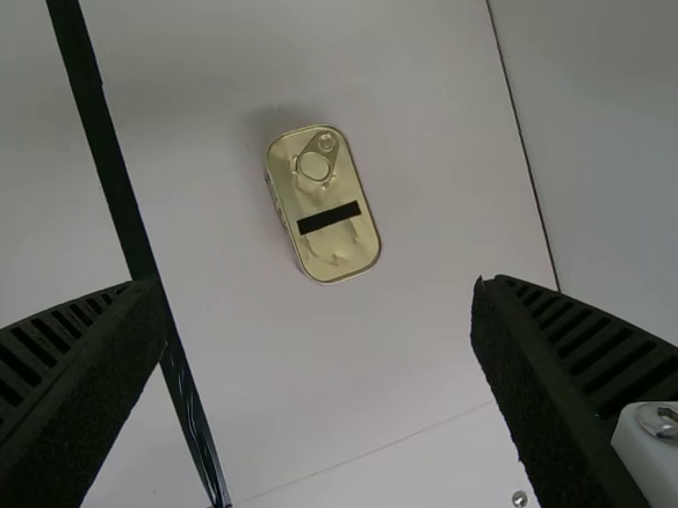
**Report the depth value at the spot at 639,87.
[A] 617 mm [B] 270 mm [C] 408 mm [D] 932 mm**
B

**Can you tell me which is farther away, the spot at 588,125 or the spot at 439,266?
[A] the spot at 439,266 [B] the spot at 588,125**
A

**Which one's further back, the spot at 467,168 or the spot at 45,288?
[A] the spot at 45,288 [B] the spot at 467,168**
B

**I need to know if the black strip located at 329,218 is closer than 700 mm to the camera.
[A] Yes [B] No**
A

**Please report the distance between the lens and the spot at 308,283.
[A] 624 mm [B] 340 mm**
B

